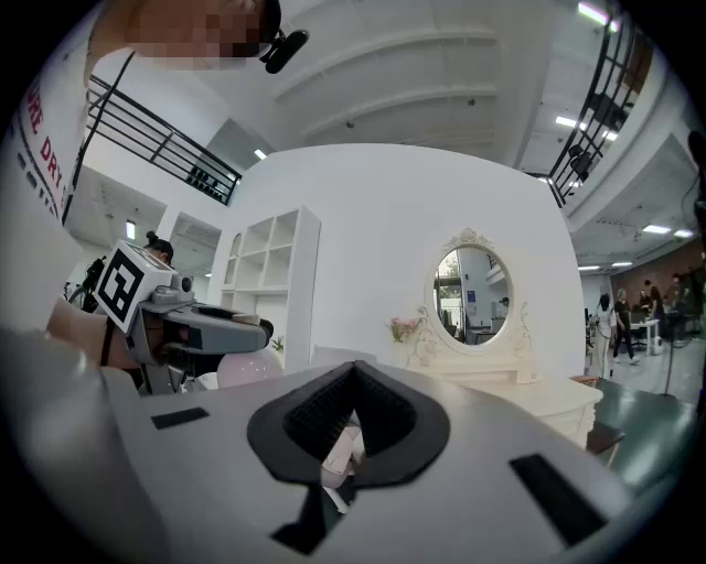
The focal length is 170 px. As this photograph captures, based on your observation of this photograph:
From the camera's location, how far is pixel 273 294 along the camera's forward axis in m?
1.347

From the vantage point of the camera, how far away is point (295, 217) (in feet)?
4.147

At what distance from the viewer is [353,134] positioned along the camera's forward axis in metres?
3.506

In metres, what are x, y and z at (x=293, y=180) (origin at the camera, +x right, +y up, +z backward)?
(-0.747, 1.220, -1.811)

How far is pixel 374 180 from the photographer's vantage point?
1.305 metres

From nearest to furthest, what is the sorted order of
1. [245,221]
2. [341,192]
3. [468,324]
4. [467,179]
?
[468,324]
[467,179]
[341,192]
[245,221]

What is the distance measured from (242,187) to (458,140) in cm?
505.6

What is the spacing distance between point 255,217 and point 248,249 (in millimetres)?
825

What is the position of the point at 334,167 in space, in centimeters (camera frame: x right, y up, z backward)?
(-21.0, 116.9, -155.7)

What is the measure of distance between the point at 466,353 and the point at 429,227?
0.791m

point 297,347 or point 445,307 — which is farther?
point 297,347

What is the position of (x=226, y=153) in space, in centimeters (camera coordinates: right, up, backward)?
(-294.3, 289.2, -272.1)

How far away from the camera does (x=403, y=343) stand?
91.3 centimetres

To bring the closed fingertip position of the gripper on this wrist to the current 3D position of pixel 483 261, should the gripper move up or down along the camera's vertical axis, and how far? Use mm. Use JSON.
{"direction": "up", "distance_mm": 160}

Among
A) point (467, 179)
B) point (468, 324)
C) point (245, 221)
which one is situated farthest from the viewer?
point (245, 221)

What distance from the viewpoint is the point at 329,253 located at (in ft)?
4.302

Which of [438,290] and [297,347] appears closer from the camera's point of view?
[438,290]

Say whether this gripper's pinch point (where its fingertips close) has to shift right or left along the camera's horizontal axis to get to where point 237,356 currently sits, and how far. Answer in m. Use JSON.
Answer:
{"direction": "left", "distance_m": 0.109}

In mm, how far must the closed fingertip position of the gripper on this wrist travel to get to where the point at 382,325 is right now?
952

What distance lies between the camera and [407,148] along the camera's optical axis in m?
1.263

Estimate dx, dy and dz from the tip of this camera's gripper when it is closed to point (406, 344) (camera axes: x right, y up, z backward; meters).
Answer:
(0.305, -0.323, -0.797)

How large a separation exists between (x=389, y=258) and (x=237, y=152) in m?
4.631

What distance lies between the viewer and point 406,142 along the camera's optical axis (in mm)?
3330

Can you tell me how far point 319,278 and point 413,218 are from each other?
2.705 feet

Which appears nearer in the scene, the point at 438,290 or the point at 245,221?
the point at 438,290

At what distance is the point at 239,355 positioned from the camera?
0.457 ft

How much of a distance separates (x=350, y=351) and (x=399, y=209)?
1052mm
